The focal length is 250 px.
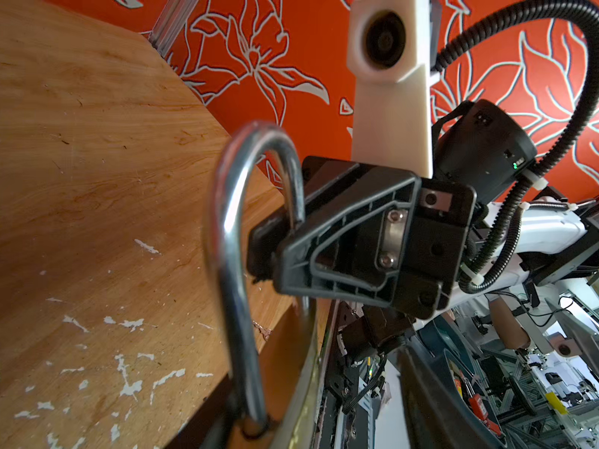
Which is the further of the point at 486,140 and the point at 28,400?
the point at 28,400

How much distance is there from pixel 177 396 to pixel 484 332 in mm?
1369

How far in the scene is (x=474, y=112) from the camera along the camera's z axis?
17.1 centimetres

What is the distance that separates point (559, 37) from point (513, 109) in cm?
14.4

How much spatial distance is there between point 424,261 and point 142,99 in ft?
1.817

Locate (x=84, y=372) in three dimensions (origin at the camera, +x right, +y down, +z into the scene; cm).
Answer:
(-17.5, 11.4, 23.6)

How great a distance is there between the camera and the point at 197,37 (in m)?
0.669

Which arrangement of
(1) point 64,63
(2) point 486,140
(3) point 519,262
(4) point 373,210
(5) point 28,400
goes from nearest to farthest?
(4) point 373,210 < (2) point 486,140 < (5) point 28,400 < (3) point 519,262 < (1) point 64,63

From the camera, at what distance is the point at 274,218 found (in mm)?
88

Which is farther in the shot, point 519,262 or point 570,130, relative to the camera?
point 519,262

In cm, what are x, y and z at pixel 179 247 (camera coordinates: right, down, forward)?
(-16.1, 2.9, 36.6)

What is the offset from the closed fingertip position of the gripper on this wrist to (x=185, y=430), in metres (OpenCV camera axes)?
(-0.037, -0.002, -0.030)

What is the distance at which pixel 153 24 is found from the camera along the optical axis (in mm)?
647

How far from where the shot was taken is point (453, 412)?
0.062 metres

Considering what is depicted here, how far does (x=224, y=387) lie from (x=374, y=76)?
131 millimetres

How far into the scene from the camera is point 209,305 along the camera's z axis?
34.7 cm

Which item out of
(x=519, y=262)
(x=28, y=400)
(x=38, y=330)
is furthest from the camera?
(x=519, y=262)

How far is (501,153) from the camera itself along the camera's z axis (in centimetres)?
15.7

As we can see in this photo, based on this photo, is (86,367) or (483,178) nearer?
(483,178)

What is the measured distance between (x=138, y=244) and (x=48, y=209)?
0.083 metres

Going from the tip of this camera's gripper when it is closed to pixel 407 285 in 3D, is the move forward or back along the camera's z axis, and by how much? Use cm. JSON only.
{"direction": "forward", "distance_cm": 2.9}

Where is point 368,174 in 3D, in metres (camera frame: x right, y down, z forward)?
(0.033, -0.022, 0.114)

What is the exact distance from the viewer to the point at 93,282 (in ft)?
0.904

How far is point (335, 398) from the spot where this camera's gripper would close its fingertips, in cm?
37.6

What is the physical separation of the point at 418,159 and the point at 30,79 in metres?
0.480

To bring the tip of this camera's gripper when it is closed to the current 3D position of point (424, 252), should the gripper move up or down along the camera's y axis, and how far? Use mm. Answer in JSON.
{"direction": "up", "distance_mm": 34}

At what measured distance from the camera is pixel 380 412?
0.455m
